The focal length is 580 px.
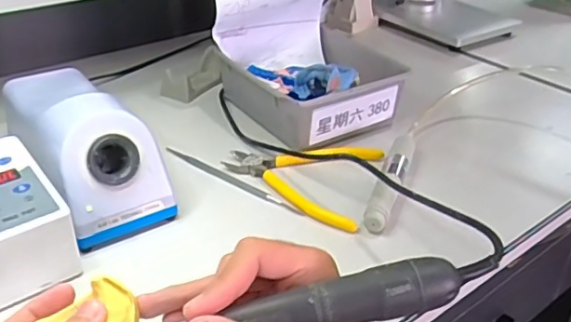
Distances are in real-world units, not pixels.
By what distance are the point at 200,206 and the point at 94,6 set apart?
41.0cm

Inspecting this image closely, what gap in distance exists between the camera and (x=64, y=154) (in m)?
0.43

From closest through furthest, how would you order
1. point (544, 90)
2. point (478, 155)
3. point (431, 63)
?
point (478, 155) → point (544, 90) → point (431, 63)

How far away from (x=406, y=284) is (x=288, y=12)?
46.6cm

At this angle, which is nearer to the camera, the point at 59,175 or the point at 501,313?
the point at 59,175

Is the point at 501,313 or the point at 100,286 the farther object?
the point at 501,313

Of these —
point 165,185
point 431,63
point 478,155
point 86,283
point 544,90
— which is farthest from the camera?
point 431,63

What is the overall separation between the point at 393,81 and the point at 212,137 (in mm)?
199

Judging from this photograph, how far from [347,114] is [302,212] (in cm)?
14.1

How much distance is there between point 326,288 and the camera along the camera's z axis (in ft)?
0.95

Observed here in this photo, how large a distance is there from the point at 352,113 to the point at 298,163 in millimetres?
91

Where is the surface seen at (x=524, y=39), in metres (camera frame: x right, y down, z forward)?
(0.448, -0.227, 1.085)

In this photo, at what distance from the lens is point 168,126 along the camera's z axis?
24.90 inches

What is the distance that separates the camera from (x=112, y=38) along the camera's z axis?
82.5 cm

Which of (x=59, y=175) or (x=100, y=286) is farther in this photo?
(x=59, y=175)

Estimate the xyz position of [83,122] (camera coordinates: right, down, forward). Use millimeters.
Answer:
(-157, -30, 449)

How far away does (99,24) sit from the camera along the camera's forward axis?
79.6cm

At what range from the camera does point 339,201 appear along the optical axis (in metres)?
0.52

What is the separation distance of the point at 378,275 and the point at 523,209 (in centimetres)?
28.7

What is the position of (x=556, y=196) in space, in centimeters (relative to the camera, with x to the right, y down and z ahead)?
(25.2, 3.3, 54.0)

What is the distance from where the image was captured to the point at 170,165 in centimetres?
55.1

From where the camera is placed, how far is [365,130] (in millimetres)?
618

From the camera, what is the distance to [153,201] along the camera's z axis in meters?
0.47
